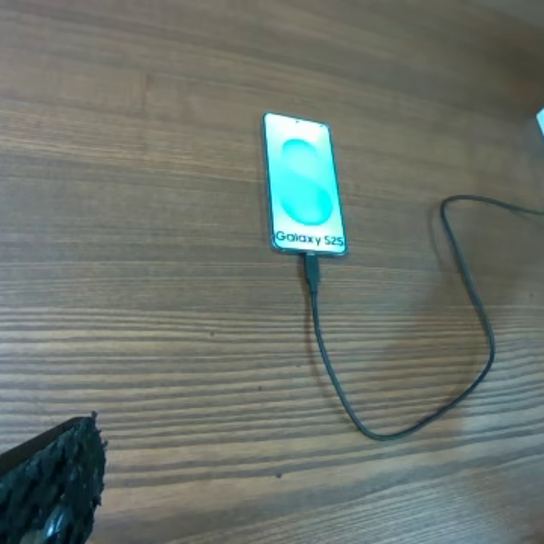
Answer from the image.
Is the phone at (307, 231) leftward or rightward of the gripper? Left.
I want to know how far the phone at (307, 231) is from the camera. 42.8 cm.
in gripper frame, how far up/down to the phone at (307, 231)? 8.4 cm down.
